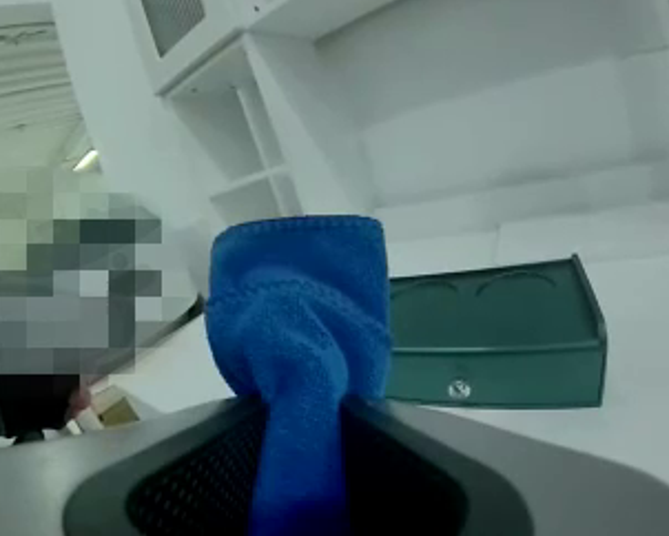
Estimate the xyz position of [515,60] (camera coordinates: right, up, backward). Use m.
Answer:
(0.351, 0.384, -0.529)

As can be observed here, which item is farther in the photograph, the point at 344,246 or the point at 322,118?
the point at 322,118

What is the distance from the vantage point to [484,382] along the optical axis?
0.922ft

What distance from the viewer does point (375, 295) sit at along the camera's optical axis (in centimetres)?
12.0

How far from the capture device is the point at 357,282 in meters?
0.120

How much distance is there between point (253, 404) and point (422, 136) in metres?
0.706

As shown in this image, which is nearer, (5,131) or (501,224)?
(501,224)

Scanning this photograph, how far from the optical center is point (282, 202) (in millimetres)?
929

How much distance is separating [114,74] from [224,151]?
915mm

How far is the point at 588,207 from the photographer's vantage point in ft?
1.828

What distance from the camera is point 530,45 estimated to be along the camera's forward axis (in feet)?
1.643

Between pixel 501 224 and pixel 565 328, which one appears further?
pixel 501 224

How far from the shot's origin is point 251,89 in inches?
31.49

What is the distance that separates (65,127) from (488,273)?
178.24 inches

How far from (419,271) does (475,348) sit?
13.31 inches

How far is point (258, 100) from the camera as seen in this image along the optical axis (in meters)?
0.811

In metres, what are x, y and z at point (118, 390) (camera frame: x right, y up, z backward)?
(-0.404, -0.243, -0.551)
